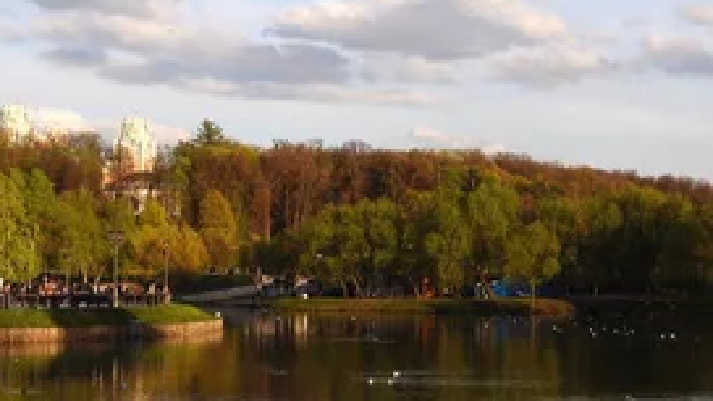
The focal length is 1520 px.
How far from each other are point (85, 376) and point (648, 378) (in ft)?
85.8

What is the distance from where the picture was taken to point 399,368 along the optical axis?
252ft

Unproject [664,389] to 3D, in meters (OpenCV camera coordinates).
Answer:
(13.32, 8.17, 65.33)

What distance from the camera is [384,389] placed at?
2542 inches

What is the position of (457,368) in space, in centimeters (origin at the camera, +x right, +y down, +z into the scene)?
(511, 849, 7685)

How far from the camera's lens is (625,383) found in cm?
6813

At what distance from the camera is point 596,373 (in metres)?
74.0

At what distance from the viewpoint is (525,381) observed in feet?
228

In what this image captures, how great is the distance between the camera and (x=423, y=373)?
73.1 meters

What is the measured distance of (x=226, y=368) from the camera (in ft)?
251

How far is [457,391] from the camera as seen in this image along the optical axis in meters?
63.5

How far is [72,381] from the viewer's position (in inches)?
2664

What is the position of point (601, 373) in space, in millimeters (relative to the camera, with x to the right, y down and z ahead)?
(11999, 8474, 74074)
